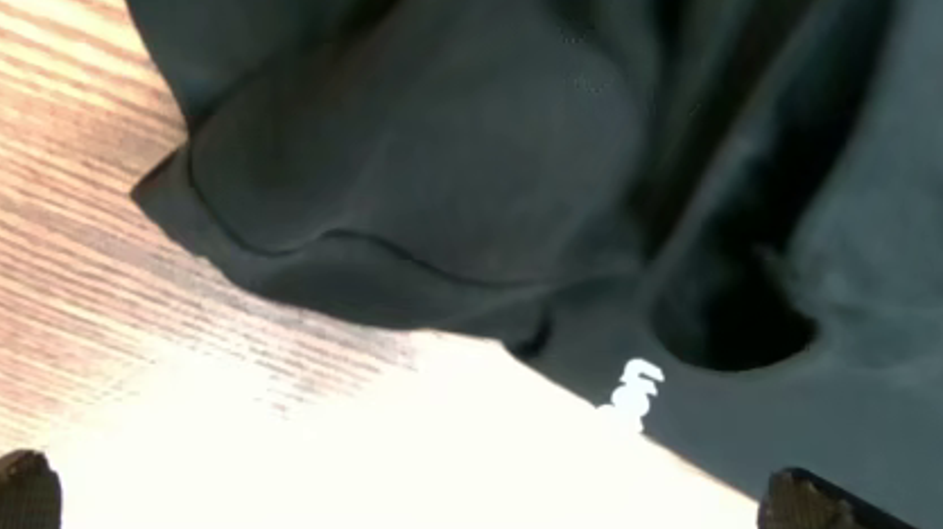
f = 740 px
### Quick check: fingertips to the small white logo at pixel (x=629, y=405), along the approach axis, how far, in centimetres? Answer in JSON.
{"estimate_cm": 10.4}

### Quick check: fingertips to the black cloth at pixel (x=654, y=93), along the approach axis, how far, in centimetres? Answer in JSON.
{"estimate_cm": 12.2}

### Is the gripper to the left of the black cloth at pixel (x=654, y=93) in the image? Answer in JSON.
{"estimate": true}

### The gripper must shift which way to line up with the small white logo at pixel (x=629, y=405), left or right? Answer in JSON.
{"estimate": "right"}

